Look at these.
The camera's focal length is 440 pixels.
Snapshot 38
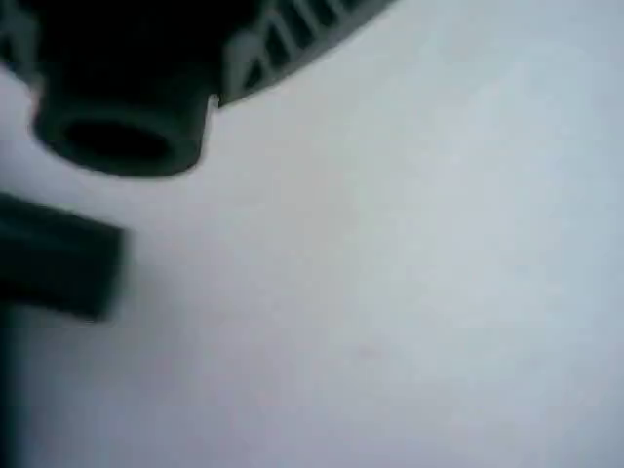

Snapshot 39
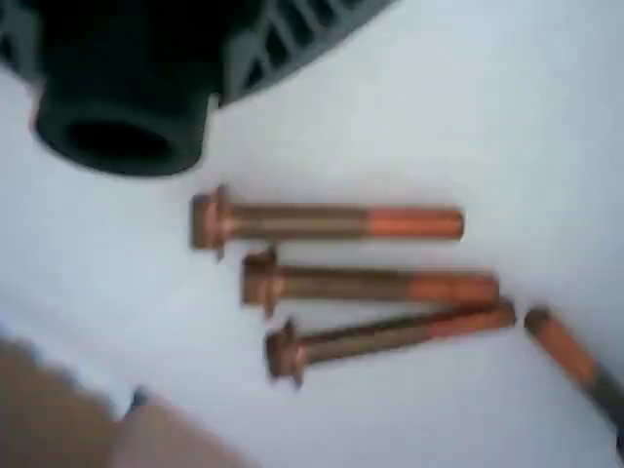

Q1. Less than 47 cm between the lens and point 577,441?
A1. yes

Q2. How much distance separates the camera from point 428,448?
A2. 20.0 cm

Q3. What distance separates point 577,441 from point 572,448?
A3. 0.4 cm

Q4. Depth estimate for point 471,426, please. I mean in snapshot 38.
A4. 20.6 cm

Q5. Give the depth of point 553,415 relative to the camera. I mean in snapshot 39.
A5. 20.5 cm

